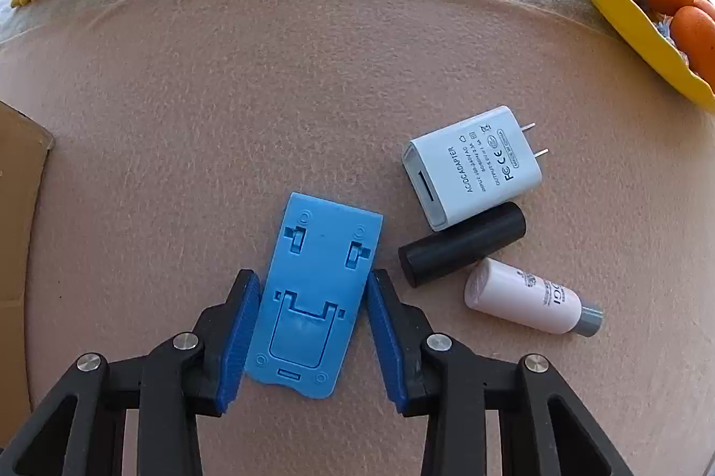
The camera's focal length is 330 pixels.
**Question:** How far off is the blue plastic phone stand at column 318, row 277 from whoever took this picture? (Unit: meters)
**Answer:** around 0.120 meters

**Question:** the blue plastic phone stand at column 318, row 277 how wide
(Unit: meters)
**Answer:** around 0.036 meters

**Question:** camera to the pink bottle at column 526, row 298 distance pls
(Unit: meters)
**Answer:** around 0.100 meters

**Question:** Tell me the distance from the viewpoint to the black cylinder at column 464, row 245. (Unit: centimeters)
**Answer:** around 11.2 centimeters

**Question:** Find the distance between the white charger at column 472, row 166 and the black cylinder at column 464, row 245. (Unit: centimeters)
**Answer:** around 2.9 centimeters

